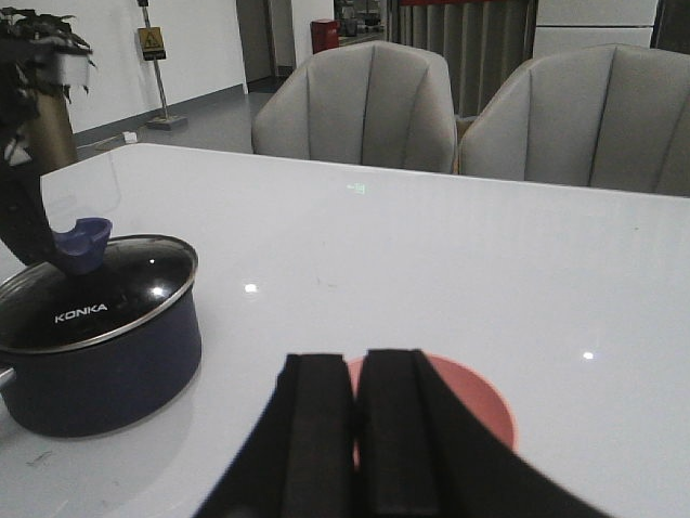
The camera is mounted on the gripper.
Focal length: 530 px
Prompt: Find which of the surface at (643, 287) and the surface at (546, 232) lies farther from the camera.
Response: the surface at (546, 232)

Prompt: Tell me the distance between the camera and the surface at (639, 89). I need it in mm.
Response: around 1001 millimeters

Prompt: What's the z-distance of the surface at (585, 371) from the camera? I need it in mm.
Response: around 462 millimeters

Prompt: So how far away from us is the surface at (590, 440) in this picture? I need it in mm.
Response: around 395 millimeters

